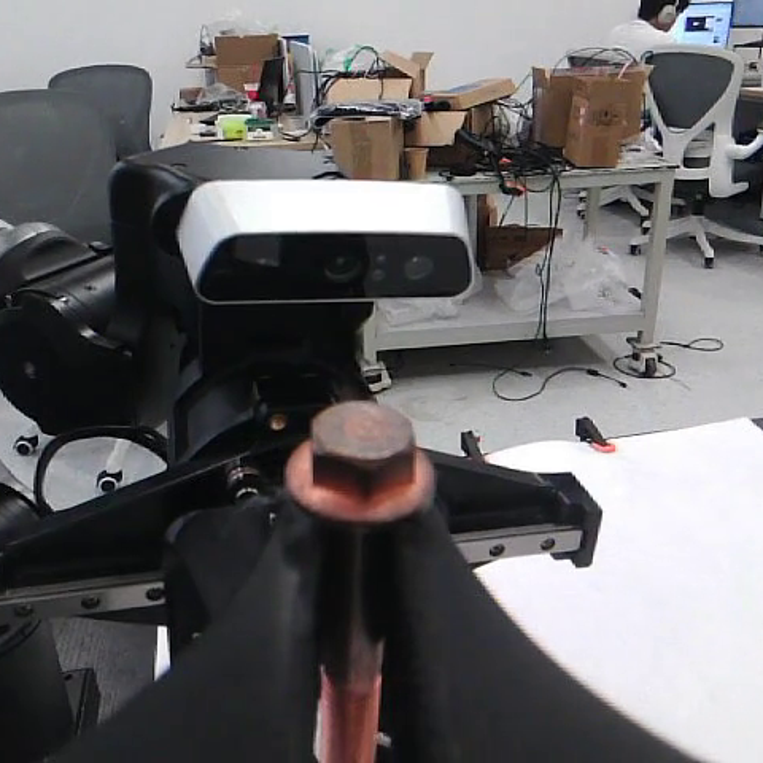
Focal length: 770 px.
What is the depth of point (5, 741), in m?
0.43
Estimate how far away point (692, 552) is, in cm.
62.6
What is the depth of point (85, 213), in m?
2.41
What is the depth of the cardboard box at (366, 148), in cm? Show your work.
Actual size ≈ 21.3 cm
Edge pixels: (334, 148), (402, 148)
Size in pixels = 402 − 334 = 68 px
Distance from the camera = focal length × actual size ÷ size in pixels = 770 × 21.3 ÷ 68 = 241.2 cm
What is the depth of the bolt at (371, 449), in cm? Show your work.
Actual size ≈ 1.3 cm
Edge pixels: (313, 449), (415, 449)
Size in pixels = 415 − 313 = 102 px
Distance from the camera = focal length × actual size ÷ size in pixels = 770 × 1.3 ÷ 102 = 9.8 cm
